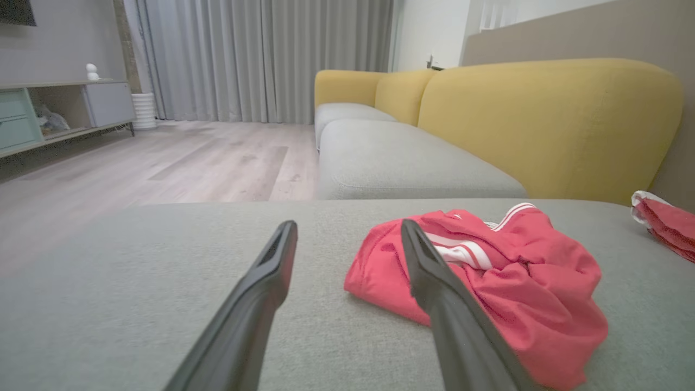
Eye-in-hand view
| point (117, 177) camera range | 149.4cm. |
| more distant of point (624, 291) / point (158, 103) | Point (158, 103). |
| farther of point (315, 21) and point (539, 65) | Point (315, 21). |
